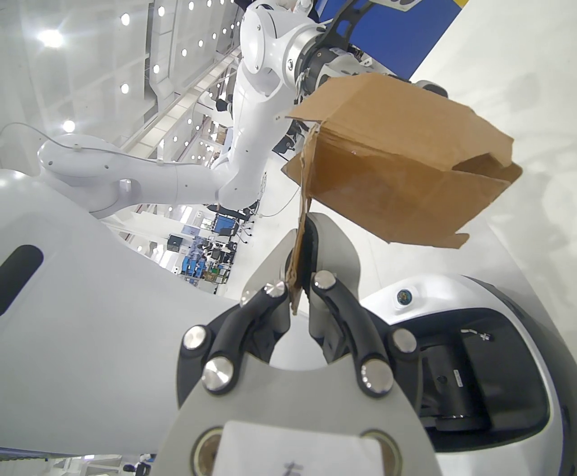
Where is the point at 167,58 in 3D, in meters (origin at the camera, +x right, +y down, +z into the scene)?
(-3.000, -3.941, 4.770)

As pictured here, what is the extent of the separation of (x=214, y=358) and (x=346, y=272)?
0.06 metres

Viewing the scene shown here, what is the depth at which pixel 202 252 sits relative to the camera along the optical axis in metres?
4.76

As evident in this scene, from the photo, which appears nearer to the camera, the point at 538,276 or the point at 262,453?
the point at 262,453

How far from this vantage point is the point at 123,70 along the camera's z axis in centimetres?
403.3

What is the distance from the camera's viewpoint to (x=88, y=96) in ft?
12.05

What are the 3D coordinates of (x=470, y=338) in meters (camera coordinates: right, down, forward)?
(0.440, 0.278, 0.535)

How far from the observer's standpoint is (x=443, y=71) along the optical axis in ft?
1.38

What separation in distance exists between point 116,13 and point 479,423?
6.21 meters

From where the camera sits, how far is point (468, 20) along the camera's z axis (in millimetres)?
394

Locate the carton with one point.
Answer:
[396,180]

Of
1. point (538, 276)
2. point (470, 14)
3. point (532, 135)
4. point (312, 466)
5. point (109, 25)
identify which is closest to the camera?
point (312, 466)

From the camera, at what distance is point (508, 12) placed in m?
0.32

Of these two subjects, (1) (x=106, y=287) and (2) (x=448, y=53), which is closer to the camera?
(1) (x=106, y=287)

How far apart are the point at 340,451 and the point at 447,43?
0.65 m

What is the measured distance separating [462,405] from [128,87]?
6.50 meters

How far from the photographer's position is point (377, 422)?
4.9cm

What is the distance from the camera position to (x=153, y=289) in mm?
273
